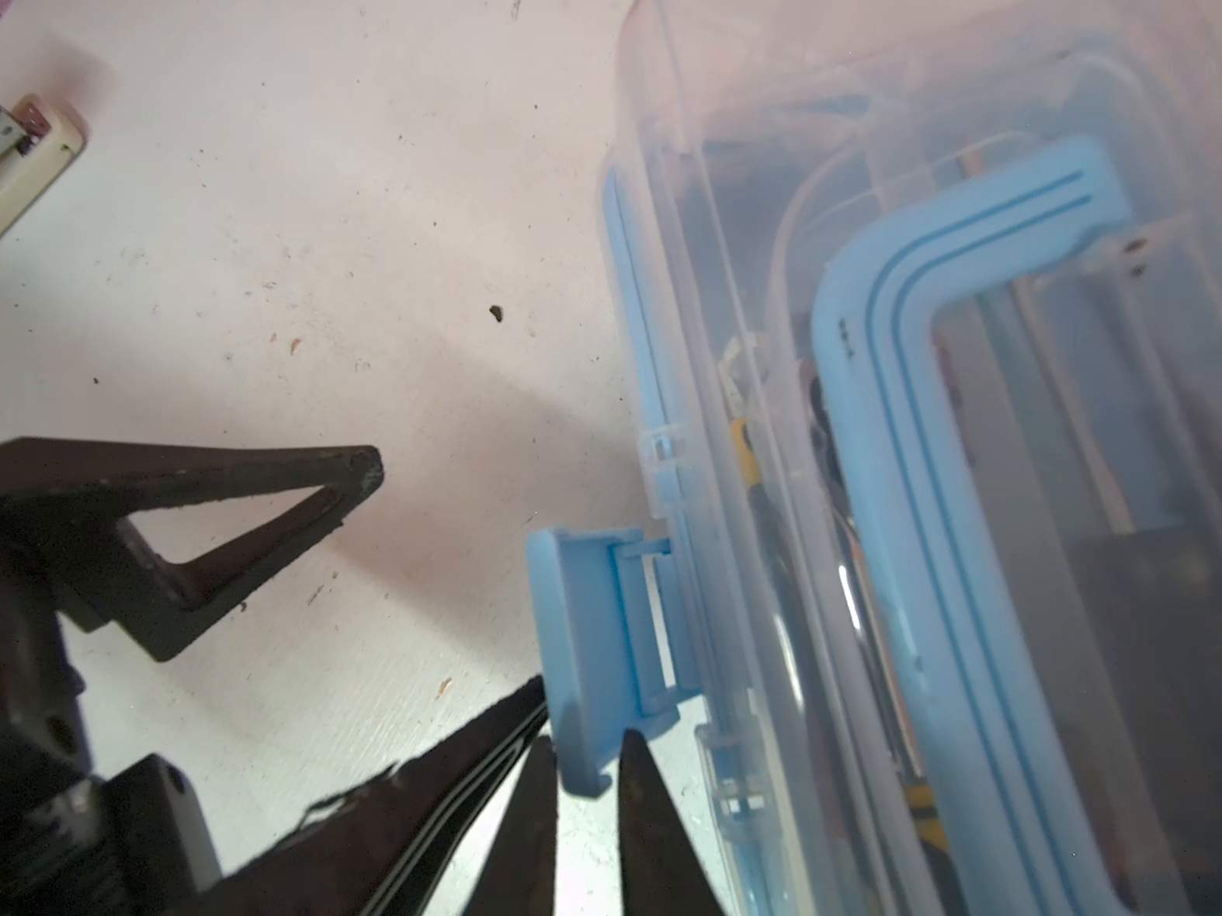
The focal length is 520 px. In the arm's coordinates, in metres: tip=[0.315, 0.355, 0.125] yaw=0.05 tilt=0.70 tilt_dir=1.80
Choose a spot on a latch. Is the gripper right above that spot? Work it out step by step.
Latch: at (590, 614)
Spot straight below the gripper: (577, 753)
Error right in the picture ≈ 0.002 m
Error up in the picture ≈ 0.024 m
Picture right, in the arm's axes = (cos(yaw), sin(yaw)) = (cos(0.05), sin(0.05)) = (0.999, 0.050)
Picture up, in the arm's axes = (-sin(yaw), cos(yaw)) = (-0.050, 0.999)
Move = error right × picture right + error up × picture up = 0.002 × (0.999, 0.050) + 0.024 × (-0.050, 0.999) = (0.001, 0.024) m
Goal = tip + move = (0.315, 0.355) + (0.001, 0.024) = (0.316, 0.379) m
Distance to move = √(0.001² + 0.024²) = 0.024 m
Lined up (within 0.02 m)? 0.024 ≥ 0.02, so no
